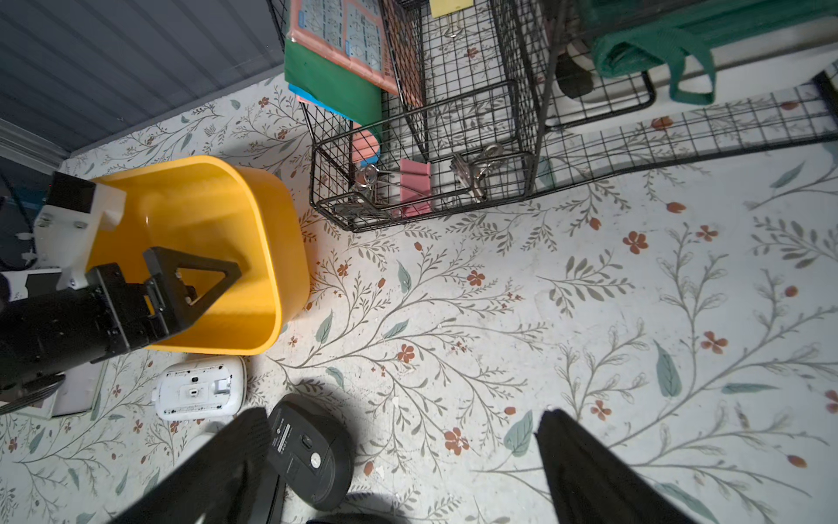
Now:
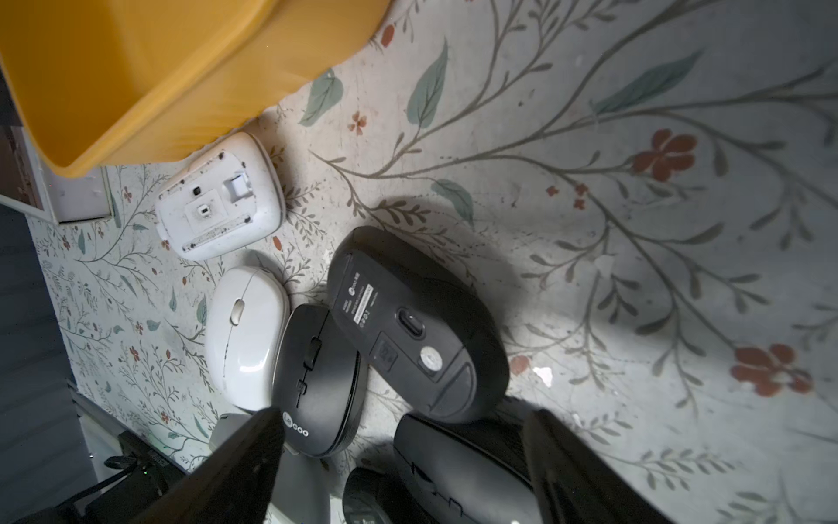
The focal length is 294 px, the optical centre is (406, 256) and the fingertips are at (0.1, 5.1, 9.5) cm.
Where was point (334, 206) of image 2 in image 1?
[275, 385]
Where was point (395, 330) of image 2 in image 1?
[299, 449]
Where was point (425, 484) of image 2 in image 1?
out of view
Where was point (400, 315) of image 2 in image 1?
[302, 439]
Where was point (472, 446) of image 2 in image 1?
out of view
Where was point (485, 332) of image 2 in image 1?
[342, 440]
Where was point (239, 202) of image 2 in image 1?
[219, 395]
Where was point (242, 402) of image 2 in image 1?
out of view
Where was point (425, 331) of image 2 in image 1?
[313, 445]
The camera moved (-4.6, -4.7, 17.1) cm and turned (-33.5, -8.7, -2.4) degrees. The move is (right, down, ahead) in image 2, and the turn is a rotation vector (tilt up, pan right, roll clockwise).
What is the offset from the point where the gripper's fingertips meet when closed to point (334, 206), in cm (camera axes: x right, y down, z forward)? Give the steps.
Match in image 1: (275, 385)
Lens distortion: small
With the camera's turn undone = (275, 385) rotated by (33.5, 8.7, 2.4) degrees = (332, 199)
Disparity in y = 199 − 206 = -7 px, too small to triangulate
Depth ≈ 16.9 cm
Right of the camera ≈ -4.1 cm
Down from the camera ≈ -2.7 cm
From the fingertips = (right, down, depth) − fingertips = (-4.1, -2.7, 16.9) − (0.1, 5.1, 9.5) = (-4.2, -7.8, 7.4) cm
Would closing now pinch that exact spot? no
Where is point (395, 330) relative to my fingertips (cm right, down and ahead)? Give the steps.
Match in image 1: (299, 449)
Lens distortion: small, but non-square pixels can throw off triangulation
Depth ≈ 13.3 cm
Right of the camera ≈ -0.5 cm
Down from the camera ≈ 3.1 cm
From the fingertips = (right, down, depth) − fingertips = (-0.5, 3.1, 13.3) − (0.1, 5.1, 9.5) = (-0.6, -2.0, 3.8) cm
Would closing now pinch that exact spot? no
